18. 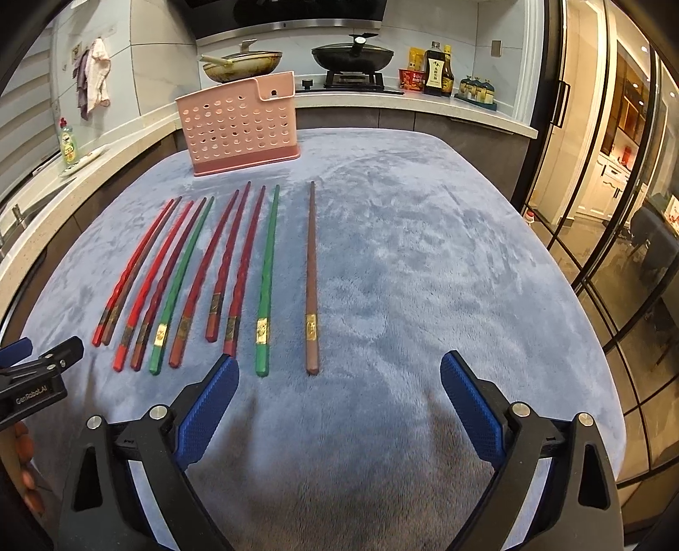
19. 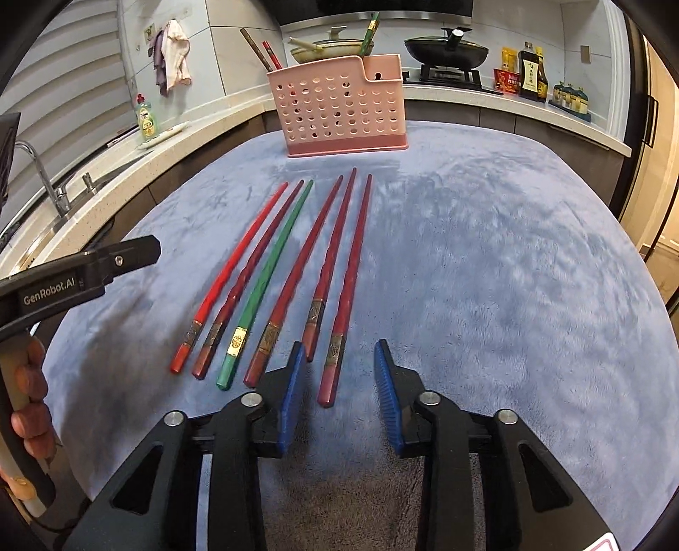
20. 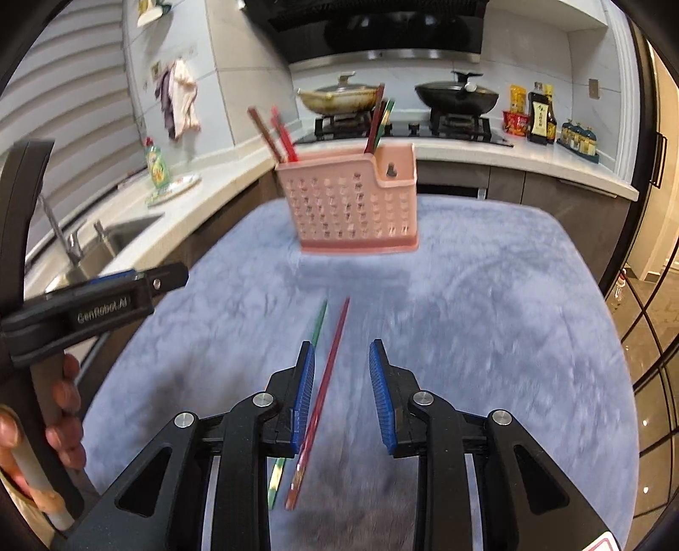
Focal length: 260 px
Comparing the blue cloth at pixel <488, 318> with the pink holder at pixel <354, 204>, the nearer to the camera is the blue cloth.
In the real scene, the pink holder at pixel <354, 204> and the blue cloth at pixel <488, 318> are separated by 0.219m, point to point.
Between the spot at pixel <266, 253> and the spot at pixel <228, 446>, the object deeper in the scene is the spot at pixel <266, 253>.
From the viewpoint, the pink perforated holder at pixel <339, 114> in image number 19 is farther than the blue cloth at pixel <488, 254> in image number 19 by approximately 0.141m.
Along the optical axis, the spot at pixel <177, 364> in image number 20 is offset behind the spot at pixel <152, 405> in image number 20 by 0.044m.
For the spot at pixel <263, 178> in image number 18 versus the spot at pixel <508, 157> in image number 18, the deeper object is the spot at pixel <508, 157> in image number 18.
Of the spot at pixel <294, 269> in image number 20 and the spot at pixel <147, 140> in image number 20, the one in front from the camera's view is the spot at pixel <294, 269> in image number 20.
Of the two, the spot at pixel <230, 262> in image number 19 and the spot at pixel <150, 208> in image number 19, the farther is the spot at pixel <150, 208> in image number 19.
